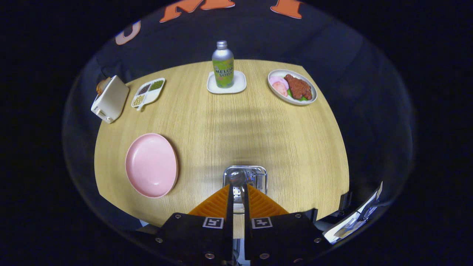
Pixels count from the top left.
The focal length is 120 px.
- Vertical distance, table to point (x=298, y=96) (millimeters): 26
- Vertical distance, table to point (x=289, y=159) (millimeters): 0
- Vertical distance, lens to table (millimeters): 302
